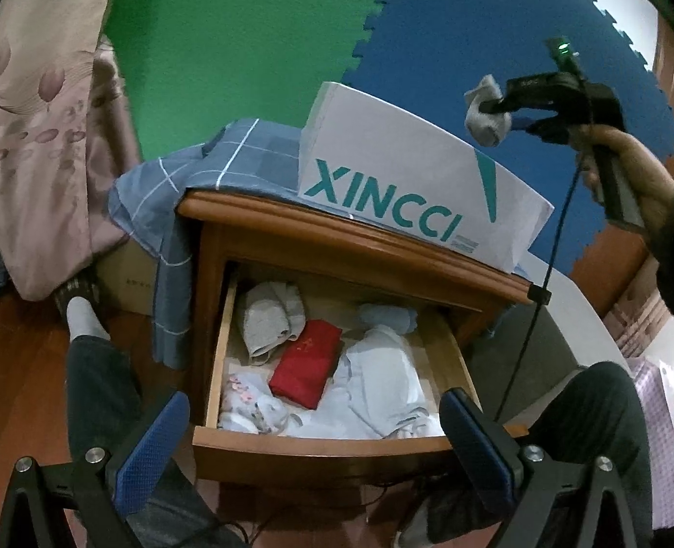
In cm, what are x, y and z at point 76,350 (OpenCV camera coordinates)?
(-44.2, 11.8, 35.4)

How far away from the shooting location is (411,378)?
36.8cm

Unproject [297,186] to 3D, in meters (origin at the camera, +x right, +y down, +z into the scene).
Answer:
(-0.039, -0.089, 0.292)

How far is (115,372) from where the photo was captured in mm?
361

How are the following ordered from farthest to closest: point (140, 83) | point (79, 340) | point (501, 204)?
1. point (140, 83)
2. point (79, 340)
3. point (501, 204)

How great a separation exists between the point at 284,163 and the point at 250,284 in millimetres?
188

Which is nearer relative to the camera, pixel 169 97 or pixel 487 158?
pixel 487 158

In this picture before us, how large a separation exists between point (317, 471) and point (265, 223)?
0.22m

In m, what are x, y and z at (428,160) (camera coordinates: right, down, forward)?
(0.084, -0.104, 0.251)

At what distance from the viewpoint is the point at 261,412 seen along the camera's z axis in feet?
0.92

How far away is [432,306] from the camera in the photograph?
51.3 cm

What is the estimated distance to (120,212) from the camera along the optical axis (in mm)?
469

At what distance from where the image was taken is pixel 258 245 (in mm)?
295

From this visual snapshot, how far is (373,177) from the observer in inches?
10.29

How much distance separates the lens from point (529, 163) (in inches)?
24.65

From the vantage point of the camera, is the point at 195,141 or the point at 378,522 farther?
the point at 195,141

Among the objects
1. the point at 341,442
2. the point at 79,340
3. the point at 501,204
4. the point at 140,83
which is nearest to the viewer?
the point at 341,442

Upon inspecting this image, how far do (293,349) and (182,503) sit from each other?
9.08 inches

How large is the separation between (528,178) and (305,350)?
0.71m

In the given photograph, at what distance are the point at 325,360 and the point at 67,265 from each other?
537mm

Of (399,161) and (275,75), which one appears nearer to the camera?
(399,161)

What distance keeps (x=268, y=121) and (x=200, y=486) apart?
2.272 ft

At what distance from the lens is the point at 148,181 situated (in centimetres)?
47.0
